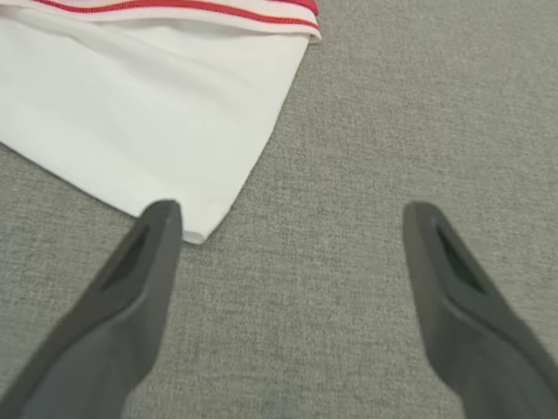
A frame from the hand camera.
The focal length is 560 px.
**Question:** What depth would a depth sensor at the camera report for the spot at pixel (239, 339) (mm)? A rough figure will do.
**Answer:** Estimated at 172 millimeters.

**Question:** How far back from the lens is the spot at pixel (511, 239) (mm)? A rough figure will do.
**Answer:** Depth: 217 millimeters.

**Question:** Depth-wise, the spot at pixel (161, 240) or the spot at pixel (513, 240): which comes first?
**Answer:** The spot at pixel (161, 240).

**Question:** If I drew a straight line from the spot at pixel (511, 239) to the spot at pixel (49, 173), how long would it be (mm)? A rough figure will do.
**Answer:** roughly 172 millimeters

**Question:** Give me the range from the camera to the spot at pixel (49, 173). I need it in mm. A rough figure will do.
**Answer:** Estimated at 182 millimeters.

